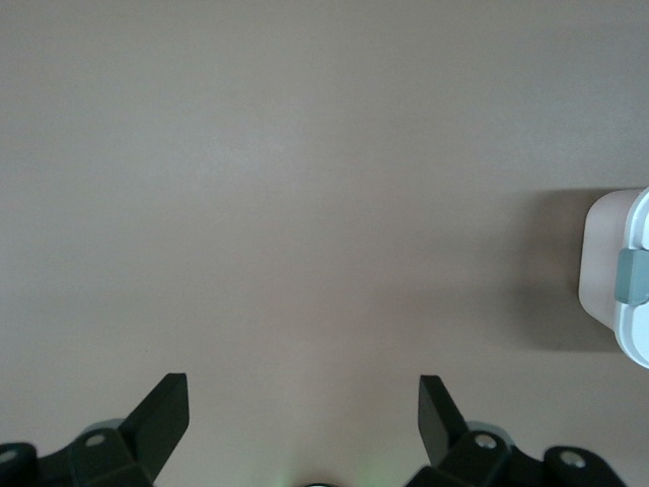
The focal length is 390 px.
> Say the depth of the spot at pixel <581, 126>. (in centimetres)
Approx. 57.8 cm.
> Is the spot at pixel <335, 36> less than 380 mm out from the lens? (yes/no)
No.
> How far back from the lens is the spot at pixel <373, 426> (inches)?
Approx. 26.4 in.
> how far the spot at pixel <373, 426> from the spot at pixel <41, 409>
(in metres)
Approx. 0.602 m.
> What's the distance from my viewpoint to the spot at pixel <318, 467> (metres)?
Approx. 0.690 m.
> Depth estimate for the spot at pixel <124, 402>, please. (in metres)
Approx. 0.696 m.
